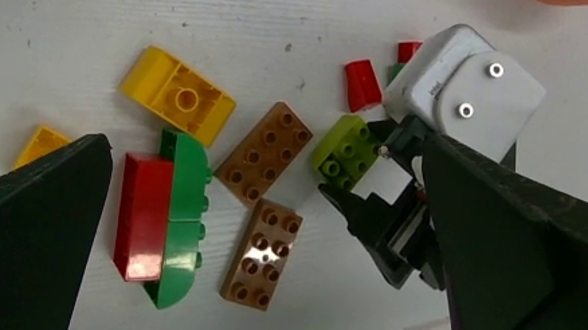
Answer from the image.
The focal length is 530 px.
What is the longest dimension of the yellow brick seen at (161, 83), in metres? 0.061 m
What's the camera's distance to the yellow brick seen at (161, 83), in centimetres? 28.8 cm
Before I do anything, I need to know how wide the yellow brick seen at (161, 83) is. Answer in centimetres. 3.2 cm
